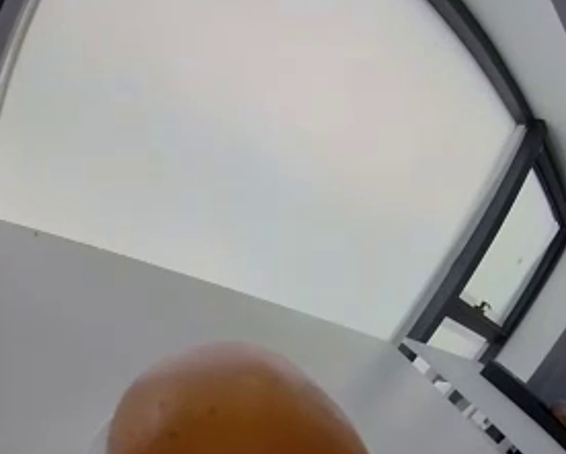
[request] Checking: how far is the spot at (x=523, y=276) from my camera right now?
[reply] around 155.2 centimetres
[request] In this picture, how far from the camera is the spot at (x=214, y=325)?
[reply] around 35.1 centimetres
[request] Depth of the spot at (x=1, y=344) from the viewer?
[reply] around 16.5 centimetres
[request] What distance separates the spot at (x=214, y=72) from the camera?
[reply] around 73.1 centimetres
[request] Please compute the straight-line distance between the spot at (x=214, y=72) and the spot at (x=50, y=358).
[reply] around 71.8 centimetres
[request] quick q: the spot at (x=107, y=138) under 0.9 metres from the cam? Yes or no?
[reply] yes
